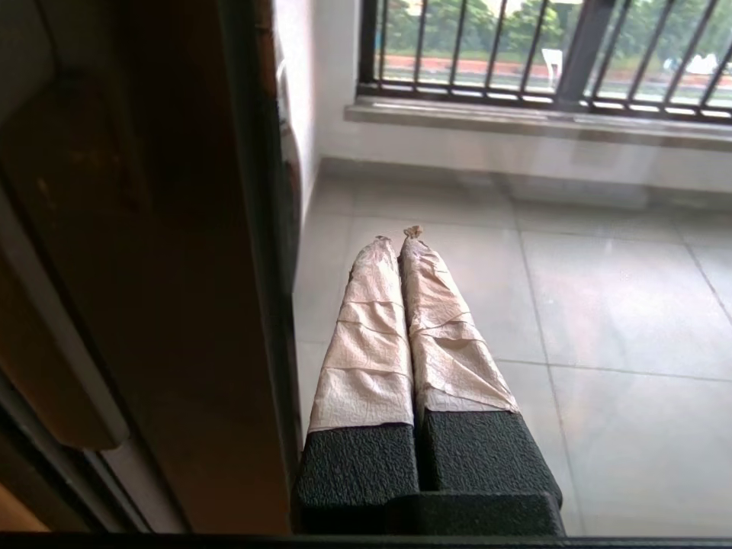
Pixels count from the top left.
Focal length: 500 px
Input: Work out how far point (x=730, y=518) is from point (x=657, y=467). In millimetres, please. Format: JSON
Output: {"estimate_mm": 167}
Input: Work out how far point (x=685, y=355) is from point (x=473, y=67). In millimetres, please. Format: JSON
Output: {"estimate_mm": 1218}
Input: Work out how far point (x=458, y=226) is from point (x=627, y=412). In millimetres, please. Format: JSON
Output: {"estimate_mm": 828}
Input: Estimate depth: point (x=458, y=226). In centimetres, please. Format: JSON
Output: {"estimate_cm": 182.3}
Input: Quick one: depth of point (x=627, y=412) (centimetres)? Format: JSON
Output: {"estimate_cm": 130.2}
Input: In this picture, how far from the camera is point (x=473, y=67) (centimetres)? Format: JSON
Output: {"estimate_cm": 187.0}
